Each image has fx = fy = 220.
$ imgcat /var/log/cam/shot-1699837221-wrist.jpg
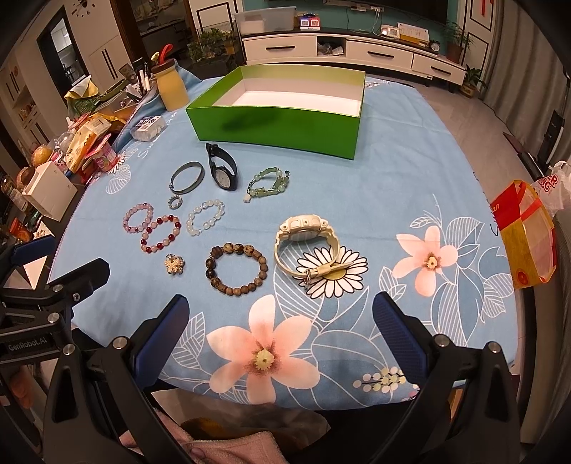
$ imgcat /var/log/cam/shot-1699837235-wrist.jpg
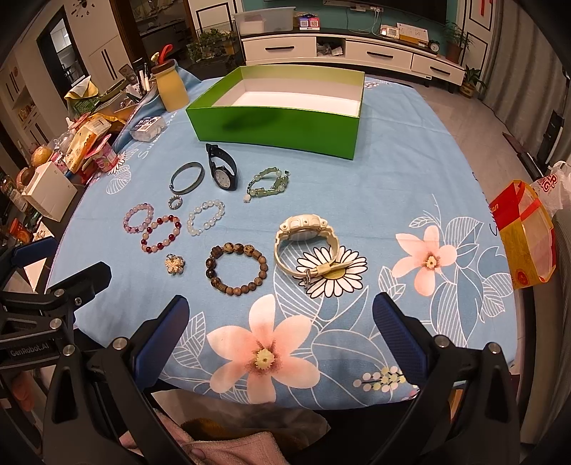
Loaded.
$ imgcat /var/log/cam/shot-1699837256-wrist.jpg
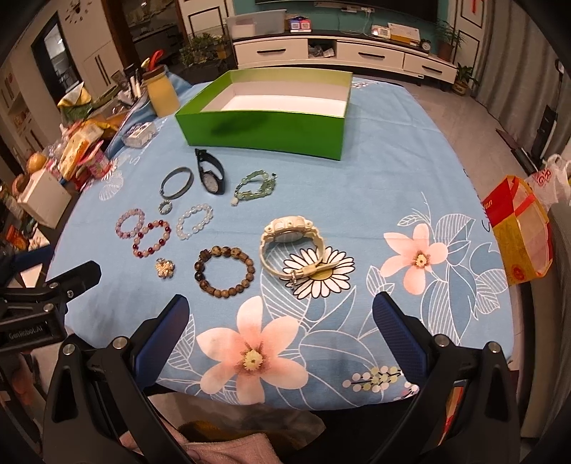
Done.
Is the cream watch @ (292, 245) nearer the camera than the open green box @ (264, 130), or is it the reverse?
The cream watch sits closer.

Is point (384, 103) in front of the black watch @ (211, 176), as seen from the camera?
No

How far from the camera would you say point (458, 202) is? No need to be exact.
It's roughly 25cm from the lens.

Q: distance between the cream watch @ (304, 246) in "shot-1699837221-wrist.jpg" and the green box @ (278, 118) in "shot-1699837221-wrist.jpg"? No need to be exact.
About 18cm, straight-line.

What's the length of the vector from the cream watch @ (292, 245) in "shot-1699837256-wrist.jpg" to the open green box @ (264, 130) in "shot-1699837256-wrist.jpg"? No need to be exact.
roughly 17cm

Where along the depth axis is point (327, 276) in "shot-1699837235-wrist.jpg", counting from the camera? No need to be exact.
Roughly 22cm.

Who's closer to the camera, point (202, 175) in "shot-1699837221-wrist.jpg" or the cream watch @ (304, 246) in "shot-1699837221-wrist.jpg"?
The cream watch @ (304, 246) in "shot-1699837221-wrist.jpg", I think.

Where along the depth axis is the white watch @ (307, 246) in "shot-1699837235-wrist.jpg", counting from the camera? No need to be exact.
Roughly 24cm from the viewpoint.

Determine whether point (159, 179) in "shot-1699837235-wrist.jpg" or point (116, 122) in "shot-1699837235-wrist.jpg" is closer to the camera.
Point (159, 179) in "shot-1699837235-wrist.jpg" is the nearer one.

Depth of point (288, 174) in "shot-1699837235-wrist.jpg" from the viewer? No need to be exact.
It's about 29cm away.

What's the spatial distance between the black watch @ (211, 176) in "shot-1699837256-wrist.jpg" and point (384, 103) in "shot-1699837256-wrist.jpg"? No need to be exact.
Somewhere around 41cm.

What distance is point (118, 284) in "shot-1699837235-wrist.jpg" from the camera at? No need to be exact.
Close to 23cm.

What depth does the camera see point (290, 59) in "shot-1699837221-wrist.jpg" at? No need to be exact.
The depth is 141cm.

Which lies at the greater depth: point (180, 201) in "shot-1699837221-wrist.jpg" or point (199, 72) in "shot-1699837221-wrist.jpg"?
Farther: point (199, 72) in "shot-1699837221-wrist.jpg"

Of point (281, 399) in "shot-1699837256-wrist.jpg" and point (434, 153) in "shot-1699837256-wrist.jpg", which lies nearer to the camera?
Point (281, 399) in "shot-1699837256-wrist.jpg" is closer to the camera.

